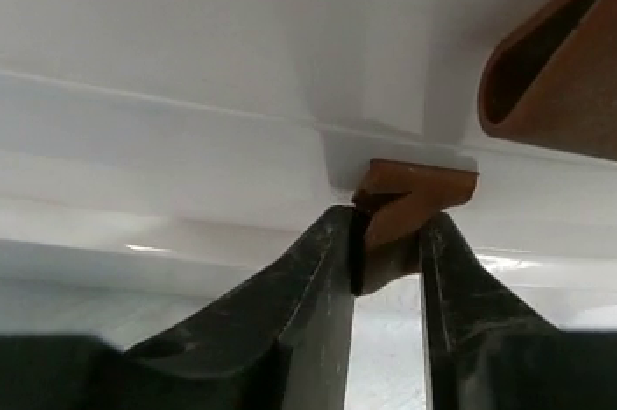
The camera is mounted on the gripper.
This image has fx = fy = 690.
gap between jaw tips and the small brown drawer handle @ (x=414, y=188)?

2.3cm

